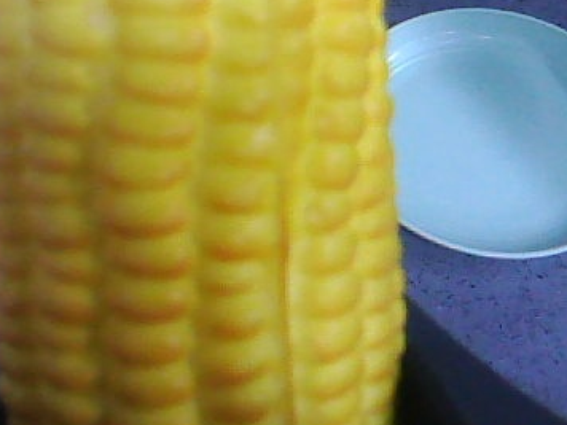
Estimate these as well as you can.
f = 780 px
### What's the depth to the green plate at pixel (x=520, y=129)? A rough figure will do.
521 millimeters

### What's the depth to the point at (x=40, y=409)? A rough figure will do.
85 millimeters

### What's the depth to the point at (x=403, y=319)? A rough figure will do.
101 millimeters

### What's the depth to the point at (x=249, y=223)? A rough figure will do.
78 millimeters

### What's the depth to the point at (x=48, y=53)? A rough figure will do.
72 millimeters

